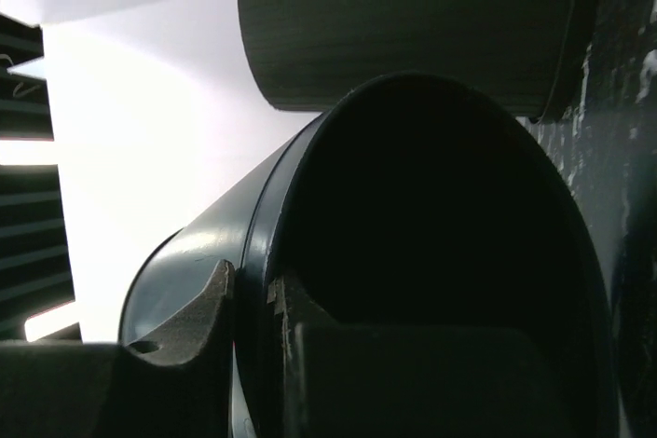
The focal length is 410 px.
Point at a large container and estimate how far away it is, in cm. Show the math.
Pixel: (506, 46)
Edge pixels: (249, 60), (582, 60)
Size in the image = 582 − 249 = 333 px
Real size ≈ 26.4 cm
Depth = focal length × real size ÷ size in the image = 410 × 26.4 ÷ 333 = 32.5 cm
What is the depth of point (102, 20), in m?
0.787
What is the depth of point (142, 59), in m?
0.769
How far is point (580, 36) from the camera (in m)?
0.277
